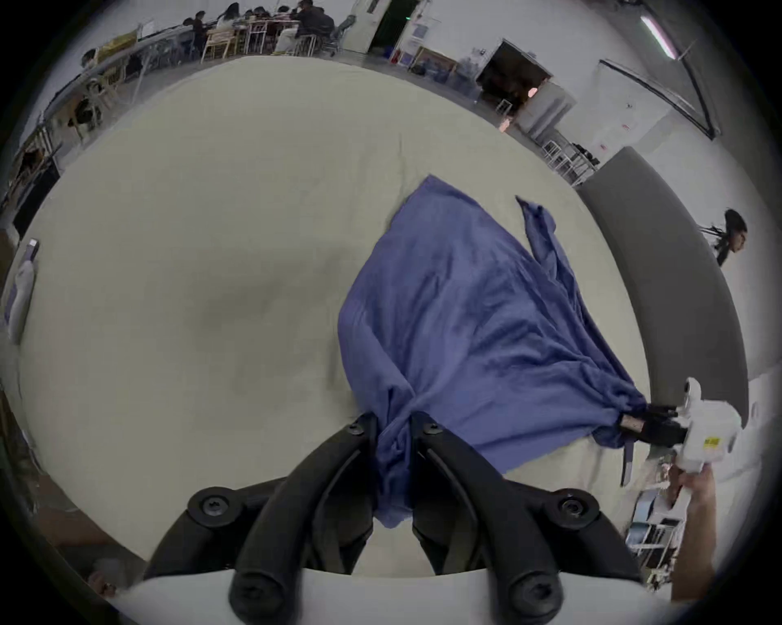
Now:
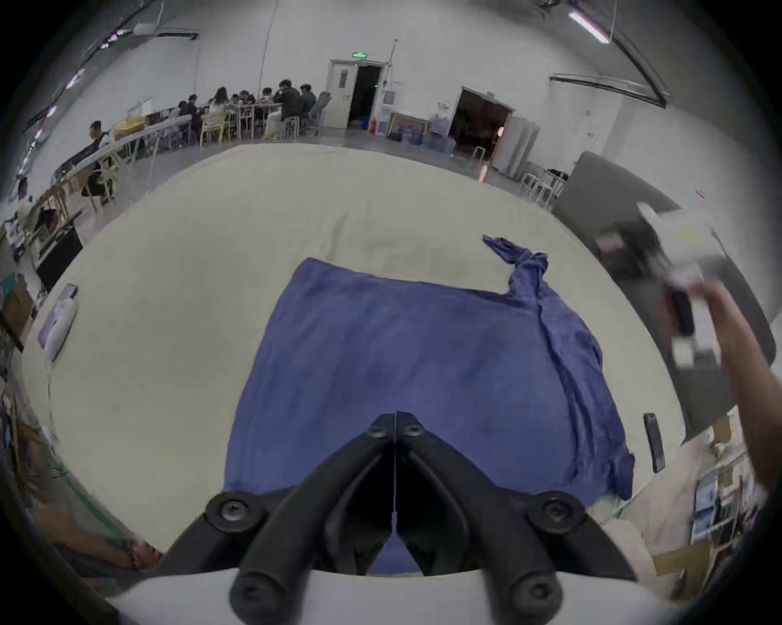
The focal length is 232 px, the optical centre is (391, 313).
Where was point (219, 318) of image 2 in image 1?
[197, 279]
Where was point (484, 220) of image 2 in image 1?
[516, 181]
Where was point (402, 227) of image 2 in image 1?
[440, 173]
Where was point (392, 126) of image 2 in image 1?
[418, 59]
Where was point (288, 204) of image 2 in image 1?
[300, 120]
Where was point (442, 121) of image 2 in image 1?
[473, 66]
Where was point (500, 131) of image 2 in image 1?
[531, 91]
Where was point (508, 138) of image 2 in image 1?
[539, 101]
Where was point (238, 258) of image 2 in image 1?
[228, 187]
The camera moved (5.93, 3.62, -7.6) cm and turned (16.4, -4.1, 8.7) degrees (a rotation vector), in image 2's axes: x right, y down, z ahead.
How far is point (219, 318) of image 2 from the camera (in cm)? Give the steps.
Match in image 1: (197, 279)
Lens distortion: too large to triangulate
Depth by eye ≈ 24.6 cm
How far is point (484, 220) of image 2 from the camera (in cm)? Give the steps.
Match in image 1: (516, 181)
Lens distortion: too large to triangulate
Depth by eye ≈ 64.9 cm
